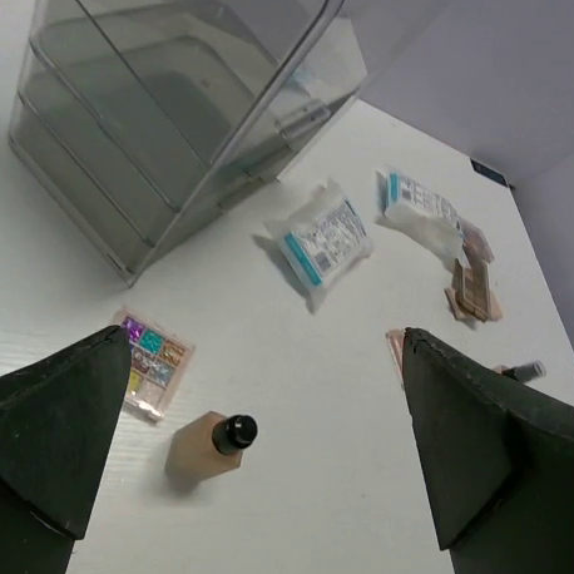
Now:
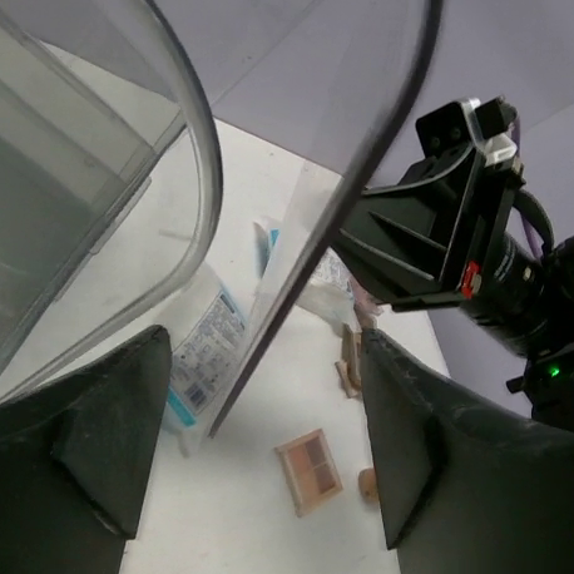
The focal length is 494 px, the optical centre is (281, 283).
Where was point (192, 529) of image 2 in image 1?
[316, 363]
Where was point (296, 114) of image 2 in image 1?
[415, 88]
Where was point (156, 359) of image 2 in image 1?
on the gripper
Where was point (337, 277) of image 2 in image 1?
[448, 215]
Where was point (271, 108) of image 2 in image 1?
[393, 83]
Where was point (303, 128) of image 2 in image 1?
[422, 102]
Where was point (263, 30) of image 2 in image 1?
[385, 11]
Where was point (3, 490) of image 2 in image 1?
on the gripper
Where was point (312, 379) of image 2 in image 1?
[424, 296]
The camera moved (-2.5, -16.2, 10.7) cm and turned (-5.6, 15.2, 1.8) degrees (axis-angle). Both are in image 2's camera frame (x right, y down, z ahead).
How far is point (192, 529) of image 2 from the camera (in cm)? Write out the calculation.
Same point in image 1: (316, 363)
Lens distortion: small
Corrected for the turn = (316, 363) rotated by (5.6, -15.2, -1.8) degrees = (186, 316)
Parallax in y = 316 − 529 = -213 px
Pixels from centre = 316 − 283 = 33 px
Depth = (focal length × move down − pixels from centre × move ahead) / parallax = (494 × (-16.2) − 33 × 10.7) / (-213) = (-8002.8 − 353.1) / (-213) = -8355.9 / (-213) = 39.2 cm
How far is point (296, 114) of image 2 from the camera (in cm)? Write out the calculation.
Same point in image 1: (415, 88)
Lens distortion: small
Corrected for the turn = (415, 88) rotated by (5.6, -15.2, -1.8) degrees = (277, 35)
Parallax in y = 35 − 114 = -79 px
Pixels from centre = 35 − 283 = -248 px
Depth = (focal length × move down − pixels from centre × move ahead) / parallax = (494 × (-16.2) − (-248) × 10.7) / (-79) = (-8002.8 − (-2653.6)) / (-79) = -5349.2 / (-79) = 67.7 cm
